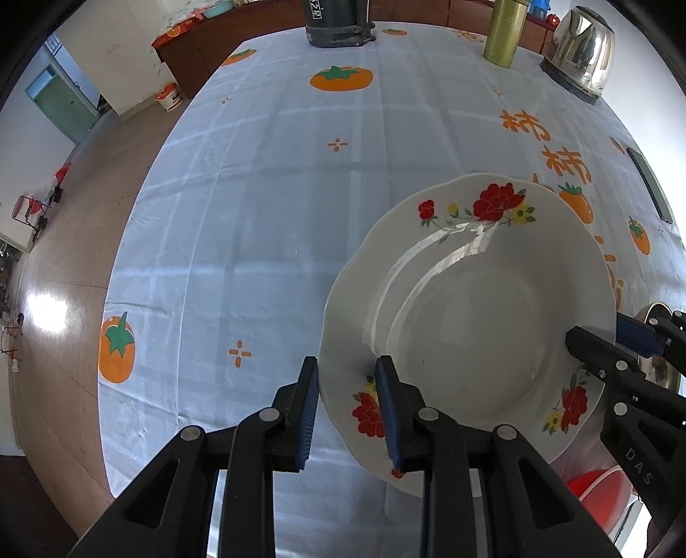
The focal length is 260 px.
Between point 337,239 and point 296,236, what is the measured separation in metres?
0.036

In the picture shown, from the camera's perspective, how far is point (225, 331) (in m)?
0.200

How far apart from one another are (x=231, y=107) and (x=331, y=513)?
0.494 meters

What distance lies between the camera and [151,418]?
0.186 meters

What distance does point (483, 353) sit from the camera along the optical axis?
132mm

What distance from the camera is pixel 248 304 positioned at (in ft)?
0.669

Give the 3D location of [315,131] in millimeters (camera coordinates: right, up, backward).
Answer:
(-33, 181, -250)

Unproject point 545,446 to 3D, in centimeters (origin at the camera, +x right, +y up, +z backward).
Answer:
(12.1, -9.1, -10.5)

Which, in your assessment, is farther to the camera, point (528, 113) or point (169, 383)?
point (528, 113)

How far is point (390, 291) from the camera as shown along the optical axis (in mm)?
125

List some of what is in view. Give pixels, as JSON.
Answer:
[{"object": "gold-green canister", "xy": [503, 34]}, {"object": "steel kettle", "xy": [582, 56]}]

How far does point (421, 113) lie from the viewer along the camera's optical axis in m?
0.245

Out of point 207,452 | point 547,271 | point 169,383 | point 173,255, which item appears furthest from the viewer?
point 173,255

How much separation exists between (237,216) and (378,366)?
19.8 cm

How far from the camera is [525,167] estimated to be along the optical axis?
21.4 cm

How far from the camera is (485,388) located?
12.9 centimetres

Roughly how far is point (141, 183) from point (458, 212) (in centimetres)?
236.2
